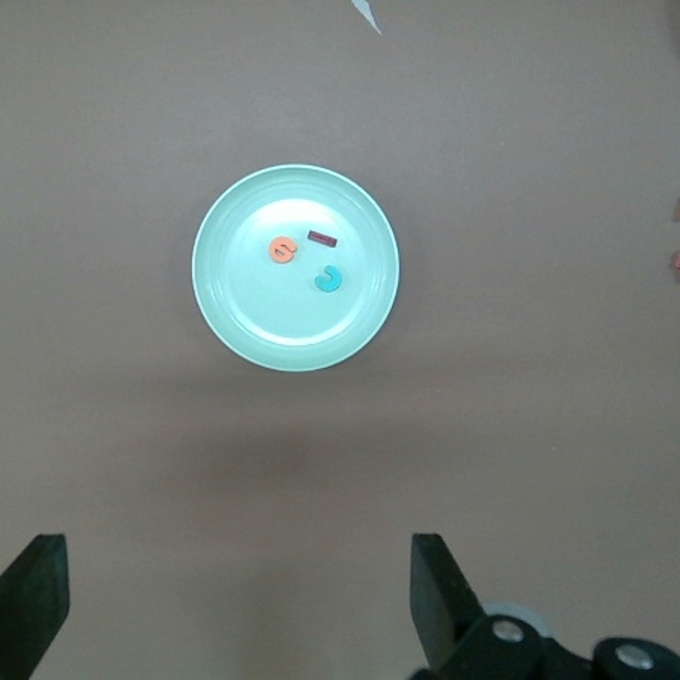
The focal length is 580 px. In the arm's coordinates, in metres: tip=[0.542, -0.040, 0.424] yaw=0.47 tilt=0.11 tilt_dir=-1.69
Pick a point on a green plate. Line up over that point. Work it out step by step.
Green plate: at (294, 311)
Going straight down, the gripper lands at: (294, 312)
Offset right in the image ≈ 0.000 m
Offset up in the image ≈ 0.000 m
Image right, in the arm's axes = (cos(yaw), sin(yaw)) = (cos(0.47), sin(0.47)) = (0.892, 0.453)
Image up, in the arm's axes = (-sin(yaw), cos(yaw)) = (-0.453, 0.892)
Move = offset right × image right + offset up × image up = 0.000 × (0.892, 0.453) + 0.000 × (-0.453, 0.892) = (0.000, 0.000) m
Goal = tip + move = (0.542, -0.040) + (0.000, 0.000) = (0.542, -0.040) m
Distance to move = √(0.000² + 0.000²) = 0.000 m
Lined up before the move (within 0.02 m)? 0.000 < 0.02, so yes
